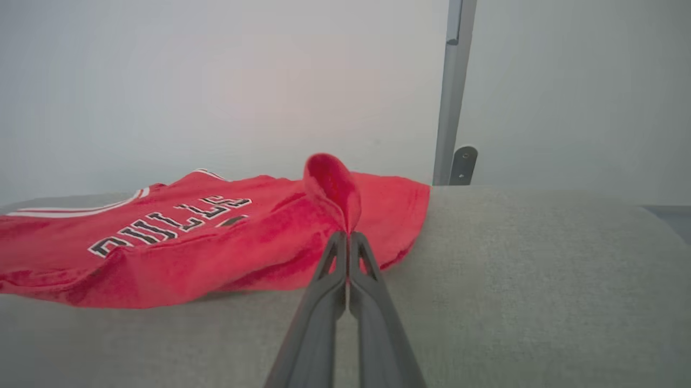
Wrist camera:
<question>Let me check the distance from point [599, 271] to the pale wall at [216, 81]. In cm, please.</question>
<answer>56.1cm</answer>
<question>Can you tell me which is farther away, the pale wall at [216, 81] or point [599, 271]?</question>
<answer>the pale wall at [216, 81]</answer>
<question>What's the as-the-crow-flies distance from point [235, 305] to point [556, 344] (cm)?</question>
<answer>24.0cm</answer>
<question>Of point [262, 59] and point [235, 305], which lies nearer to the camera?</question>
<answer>point [235, 305]</answer>
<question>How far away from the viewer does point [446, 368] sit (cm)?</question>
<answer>17.2cm</answer>
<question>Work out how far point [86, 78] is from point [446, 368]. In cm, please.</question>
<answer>73.2cm</answer>
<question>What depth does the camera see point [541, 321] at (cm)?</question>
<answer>18.2cm</answer>
